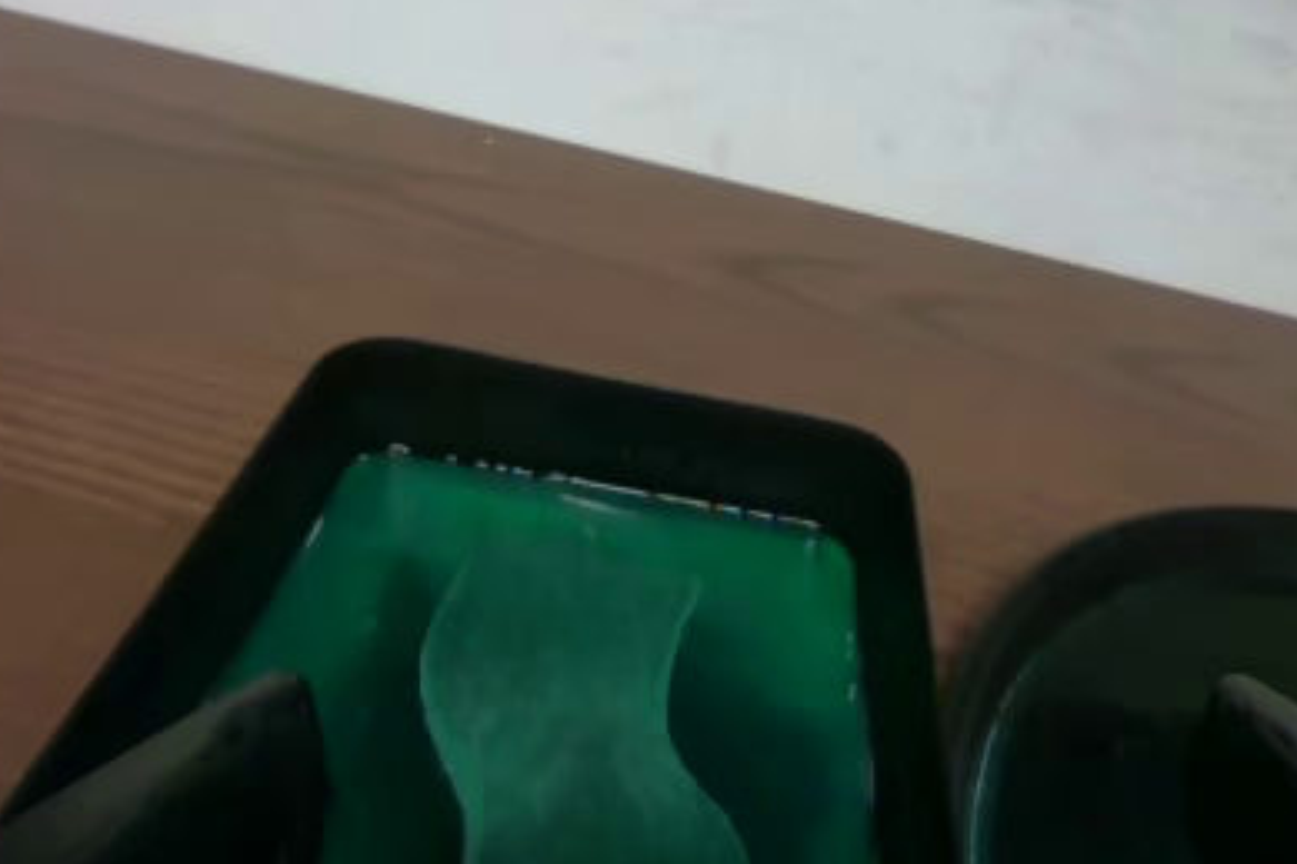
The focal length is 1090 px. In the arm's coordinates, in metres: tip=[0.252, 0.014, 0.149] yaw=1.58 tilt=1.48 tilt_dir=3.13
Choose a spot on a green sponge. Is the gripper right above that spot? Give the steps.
Green sponge: at (605, 862)
Going straight down, the gripper lands: below the picture
Gap right in the picture ≈ -0.003 m
Gap up in the picture ≈ 0.068 m
Picture right, in the arm's axes = (cos(yaw), sin(yaw)) = (cos(1.58), sin(1.58)) = (-0.009, 1.000)
Picture up, in the arm's axes = (-sin(yaw), cos(yaw)) = (-1.000, -0.009)
Move = gap right × picture right + gap up × picture up = -0.003 × (-0.009, 1.000) + 0.068 × (-1.000, -0.009) = (-0.068, -0.004) m
Target = tip + move = (0.252, 0.014) + (-0.068, -0.004) = (0.184, 0.010) m
Length of the move = √((-0.068)² + (-0.004)²) = 0.068 m
Lined up (within 0.02 m)? 0.068 ≥ 0.02, so no
